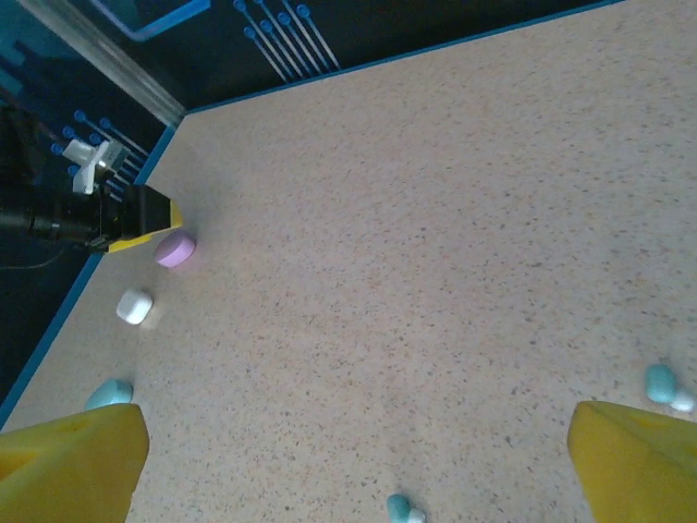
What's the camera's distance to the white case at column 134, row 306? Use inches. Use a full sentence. The range from the camera to the white case at column 134, row 306 is 22.1 inches.
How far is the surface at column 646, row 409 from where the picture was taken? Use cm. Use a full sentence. The surface at column 646, row 409 lies at roughly 24.6 centimeters from the camera.
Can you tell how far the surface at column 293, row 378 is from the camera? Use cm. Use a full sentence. In this image, the depth of the surface at column 293, row 378 is roughly 39.2 centimeters.
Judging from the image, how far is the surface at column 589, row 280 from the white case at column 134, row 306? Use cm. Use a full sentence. The actual distance between the surface at column 589, row 280 and the white case at column 134, row 306 is close to 52.7 centimeters.
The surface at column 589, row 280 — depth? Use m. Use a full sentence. The range from the camera to the surface at column 589, row 280 is 0.296 meters.
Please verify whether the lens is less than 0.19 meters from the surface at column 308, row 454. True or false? False.
